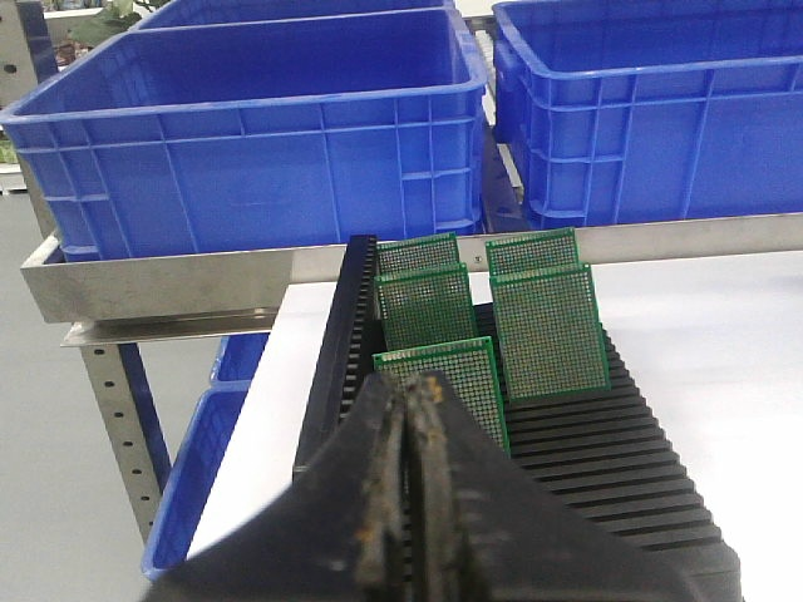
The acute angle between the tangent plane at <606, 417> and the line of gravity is 86°.
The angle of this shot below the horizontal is 28°.
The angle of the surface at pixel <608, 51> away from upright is 4°.
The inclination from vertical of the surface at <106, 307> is 6°.
